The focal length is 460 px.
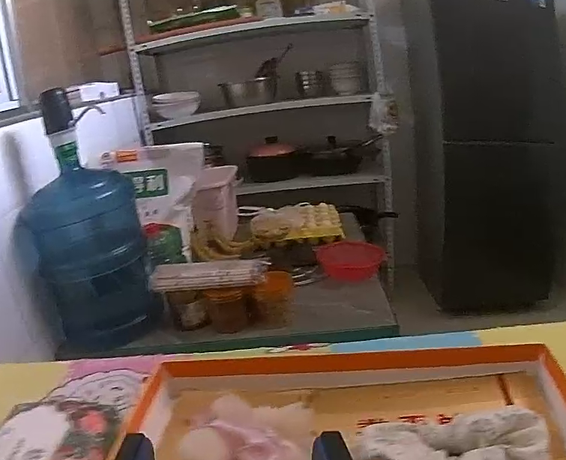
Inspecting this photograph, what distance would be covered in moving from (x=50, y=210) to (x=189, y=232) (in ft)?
1.657

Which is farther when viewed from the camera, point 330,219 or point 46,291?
point 330,219

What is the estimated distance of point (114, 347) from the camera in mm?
986

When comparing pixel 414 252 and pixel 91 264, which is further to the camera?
pixel 414 252

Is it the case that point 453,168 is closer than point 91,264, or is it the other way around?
point 91,264

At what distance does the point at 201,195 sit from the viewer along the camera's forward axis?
1400mm

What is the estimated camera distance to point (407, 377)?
315mm

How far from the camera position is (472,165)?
172.1cm

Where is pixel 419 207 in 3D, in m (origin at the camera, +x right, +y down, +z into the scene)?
(0.668, -0.129, 2.200)

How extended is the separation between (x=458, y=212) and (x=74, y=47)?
1.751m

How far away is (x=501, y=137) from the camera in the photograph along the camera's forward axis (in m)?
1.677

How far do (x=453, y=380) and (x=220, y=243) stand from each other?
1.137 meters

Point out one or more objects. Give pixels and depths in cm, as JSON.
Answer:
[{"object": "tray", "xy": [561, 391], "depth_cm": 26.1}]

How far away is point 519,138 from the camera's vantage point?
5.495 feet

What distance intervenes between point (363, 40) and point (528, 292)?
1.377 m

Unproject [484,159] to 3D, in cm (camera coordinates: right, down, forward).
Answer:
(80.1, -31.1, 170.8)

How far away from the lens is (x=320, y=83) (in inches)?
81.49

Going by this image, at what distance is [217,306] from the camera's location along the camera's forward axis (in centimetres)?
98.9
